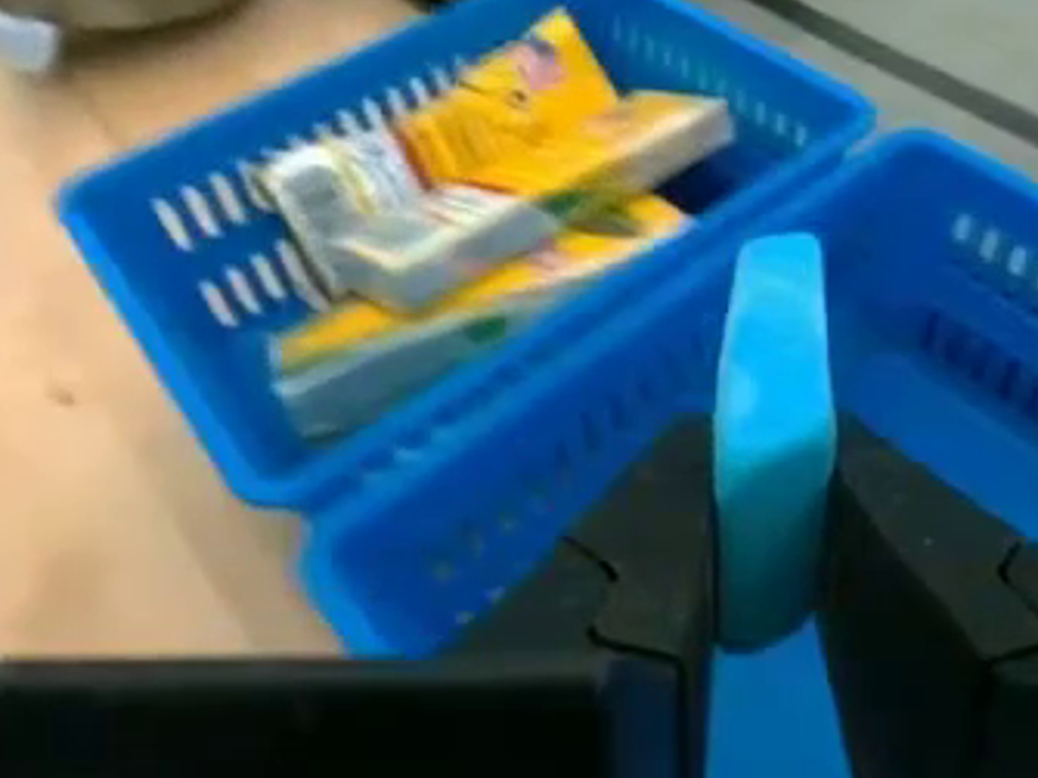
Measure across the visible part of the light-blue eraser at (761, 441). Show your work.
Actual size ≈ 1.1 cm
Opposite edges: (717, 441), (835, 441)
Apparent size = 835 − 717 = 118 px
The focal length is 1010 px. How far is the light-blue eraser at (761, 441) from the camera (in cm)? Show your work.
Depth = focal length × actual size / apparent size = 1010 × 1.1 / 118 = 9.4 cm
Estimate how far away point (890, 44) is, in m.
1.853
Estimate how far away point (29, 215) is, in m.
0.305
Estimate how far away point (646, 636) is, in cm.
6.0
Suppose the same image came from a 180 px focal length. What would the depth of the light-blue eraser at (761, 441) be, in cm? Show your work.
Depth = focal length × actual size / apparent size = 180 × 1.1 / 118 = 1.7 cm
